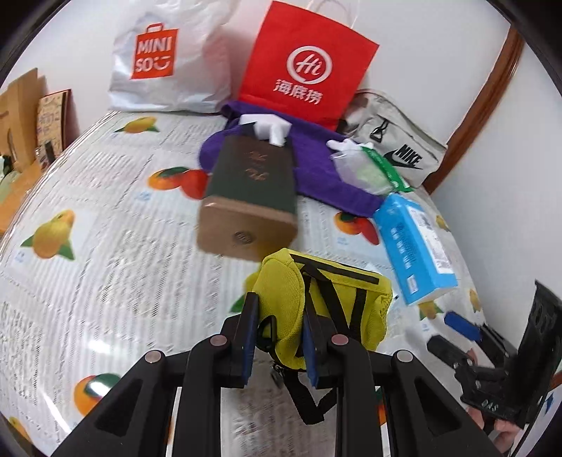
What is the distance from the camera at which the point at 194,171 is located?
25.0cm

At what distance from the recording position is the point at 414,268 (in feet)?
0.785

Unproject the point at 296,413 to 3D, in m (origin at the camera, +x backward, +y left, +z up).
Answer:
(-0.135, -0.016, -0.137)

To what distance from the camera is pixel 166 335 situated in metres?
0.138

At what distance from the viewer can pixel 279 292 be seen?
0.365ft

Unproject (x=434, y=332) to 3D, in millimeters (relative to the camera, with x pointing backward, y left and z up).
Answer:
(-233, -227, -128)

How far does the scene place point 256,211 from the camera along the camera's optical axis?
16.0 centimetres

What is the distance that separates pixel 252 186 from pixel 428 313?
0.298 metres

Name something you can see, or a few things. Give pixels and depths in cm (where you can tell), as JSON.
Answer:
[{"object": "purple cloth", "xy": [316, 158], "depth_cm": 37.4}, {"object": "yellow mesh pouch", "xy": [327, 299]}, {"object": "red paper bag", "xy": [306, 63], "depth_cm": 30.4}, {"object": "green-and-white packet", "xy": [372, 169], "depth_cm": 35.3}, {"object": "white shopping bag", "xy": [162, 60]}]

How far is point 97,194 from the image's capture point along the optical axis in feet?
0.587

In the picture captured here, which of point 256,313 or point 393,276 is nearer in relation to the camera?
point 256,313

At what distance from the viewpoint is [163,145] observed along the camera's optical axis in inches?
10.27

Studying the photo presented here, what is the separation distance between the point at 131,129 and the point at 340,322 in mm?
395

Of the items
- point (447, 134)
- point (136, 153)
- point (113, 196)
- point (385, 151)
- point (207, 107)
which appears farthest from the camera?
point (447, 134)

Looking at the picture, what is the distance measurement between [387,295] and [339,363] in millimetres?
101

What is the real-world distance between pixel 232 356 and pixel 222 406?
0.097 m

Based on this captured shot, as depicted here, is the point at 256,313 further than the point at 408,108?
No

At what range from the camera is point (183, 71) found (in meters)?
0.242
